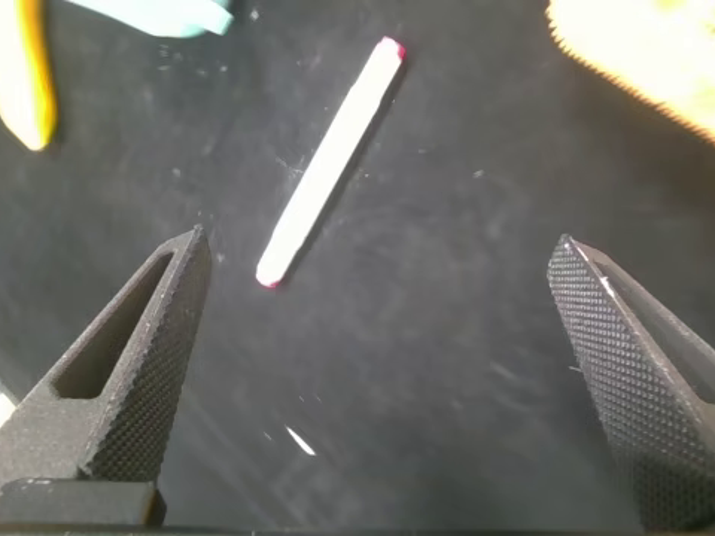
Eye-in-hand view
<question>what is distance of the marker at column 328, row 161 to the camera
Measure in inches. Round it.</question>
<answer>11</answer>
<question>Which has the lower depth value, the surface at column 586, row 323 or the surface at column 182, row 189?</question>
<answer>surface at column 586, row 323</answer>
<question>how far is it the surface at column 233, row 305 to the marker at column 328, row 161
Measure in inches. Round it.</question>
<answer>5</answer>
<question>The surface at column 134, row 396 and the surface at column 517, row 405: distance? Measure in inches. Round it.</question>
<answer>8</answer>
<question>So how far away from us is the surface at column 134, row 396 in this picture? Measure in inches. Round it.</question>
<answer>3</answer>
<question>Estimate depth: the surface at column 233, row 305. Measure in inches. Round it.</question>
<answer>12</answer>
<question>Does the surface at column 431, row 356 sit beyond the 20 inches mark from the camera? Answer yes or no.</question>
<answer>No</answer>
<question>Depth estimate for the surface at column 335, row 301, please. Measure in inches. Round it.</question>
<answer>11</answer>
